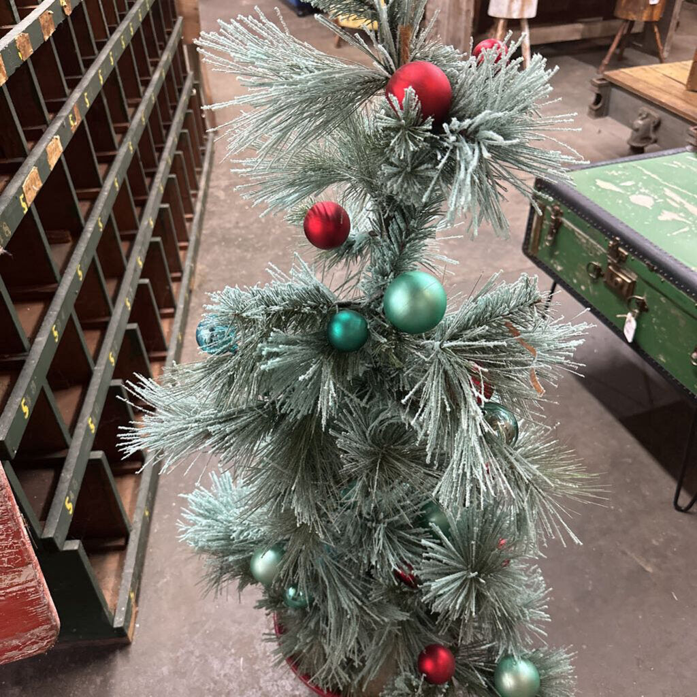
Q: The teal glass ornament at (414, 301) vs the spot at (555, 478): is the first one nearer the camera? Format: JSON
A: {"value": true}
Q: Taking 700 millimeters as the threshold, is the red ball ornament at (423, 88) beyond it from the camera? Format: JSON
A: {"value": true}
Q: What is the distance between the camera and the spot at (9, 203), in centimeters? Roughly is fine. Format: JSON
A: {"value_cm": 151}
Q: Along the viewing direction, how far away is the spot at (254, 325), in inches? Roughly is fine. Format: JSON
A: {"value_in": 46}
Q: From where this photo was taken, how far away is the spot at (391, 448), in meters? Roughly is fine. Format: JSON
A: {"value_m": 1.26}
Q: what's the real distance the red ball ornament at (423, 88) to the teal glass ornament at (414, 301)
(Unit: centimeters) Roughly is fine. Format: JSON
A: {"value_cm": 24}
